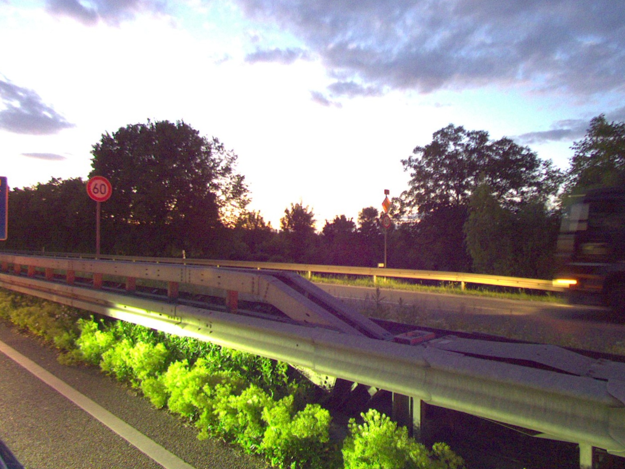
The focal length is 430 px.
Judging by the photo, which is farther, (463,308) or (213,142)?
(213,142)

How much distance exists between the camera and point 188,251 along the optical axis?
116 ft

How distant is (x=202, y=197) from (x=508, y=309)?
28842 millimetres

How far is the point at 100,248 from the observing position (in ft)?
153

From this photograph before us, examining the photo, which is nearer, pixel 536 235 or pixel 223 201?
pixel 536 235

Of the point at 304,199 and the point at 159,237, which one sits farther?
the point at 304,199

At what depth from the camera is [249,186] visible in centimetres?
3736

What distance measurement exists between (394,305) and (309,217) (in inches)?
1203

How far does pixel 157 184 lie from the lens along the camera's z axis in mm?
32622

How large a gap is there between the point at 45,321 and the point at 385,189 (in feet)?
48.1

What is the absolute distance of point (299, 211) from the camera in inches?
1659

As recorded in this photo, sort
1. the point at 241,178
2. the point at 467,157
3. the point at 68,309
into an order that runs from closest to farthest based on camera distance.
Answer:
the point at 68,309 < the point at 467,157 < the point at 241,178

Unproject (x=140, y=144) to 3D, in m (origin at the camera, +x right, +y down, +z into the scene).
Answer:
(-14.07, -7.19, 36.15)

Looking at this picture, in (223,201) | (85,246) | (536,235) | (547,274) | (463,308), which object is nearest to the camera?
(463,308)

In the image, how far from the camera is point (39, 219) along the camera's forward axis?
59952mm

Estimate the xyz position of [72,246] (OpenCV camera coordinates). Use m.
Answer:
(-28.24, 1.42, 52.37)

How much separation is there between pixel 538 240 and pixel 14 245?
3072 inches

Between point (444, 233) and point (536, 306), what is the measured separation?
20.0 meters

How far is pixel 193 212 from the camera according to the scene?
3369 centimetres

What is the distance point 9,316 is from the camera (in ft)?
27.0

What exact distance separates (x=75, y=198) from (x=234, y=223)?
24.9 meters

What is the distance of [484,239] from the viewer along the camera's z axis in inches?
780

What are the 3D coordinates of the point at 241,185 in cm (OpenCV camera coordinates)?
(-582, -401, 3638)
